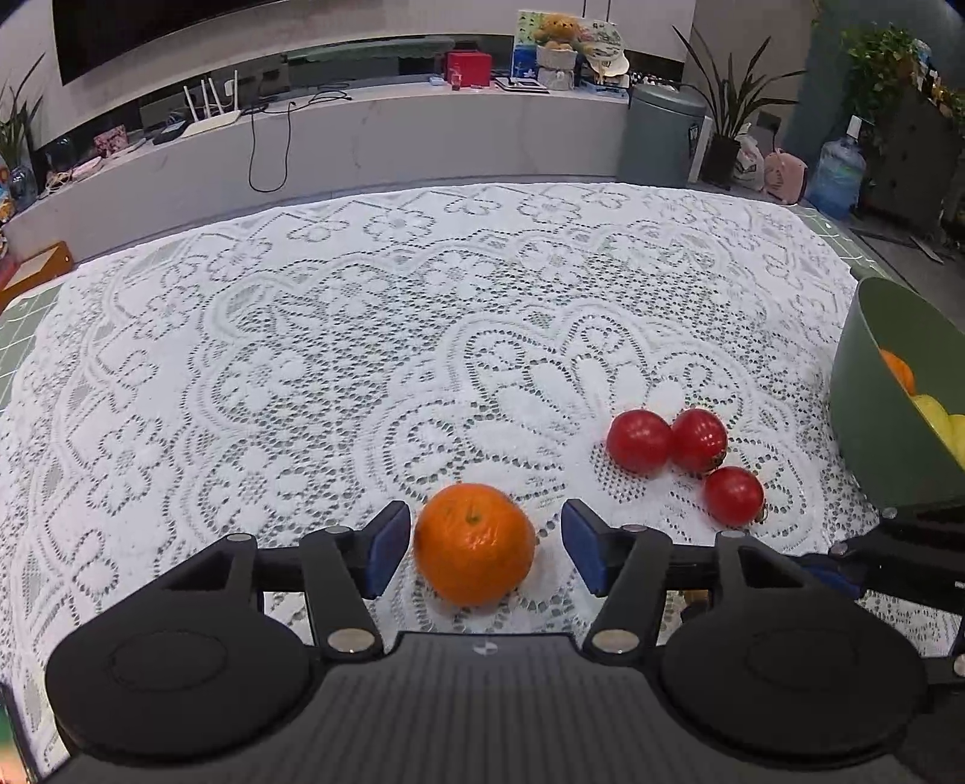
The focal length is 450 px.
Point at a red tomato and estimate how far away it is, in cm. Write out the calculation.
Position in the image: (638, 439)
Edge pixels: (631, 471), (646, 411)
Size in pixels = √((646 - 631)² + (471 - 411)²) = 62 px
Actual size ≈ 2.9 cm
Depth = focal length · actual size / size in pixels = 450 · 2.9 / 62 = 21.0 cm
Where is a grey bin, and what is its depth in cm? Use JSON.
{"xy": [664, 120], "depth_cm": 111.7}
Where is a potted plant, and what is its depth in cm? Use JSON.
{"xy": [731, 102], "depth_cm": 132.8}
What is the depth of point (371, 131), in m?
1.178
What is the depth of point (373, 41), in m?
1.159
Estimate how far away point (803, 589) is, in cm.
6.3
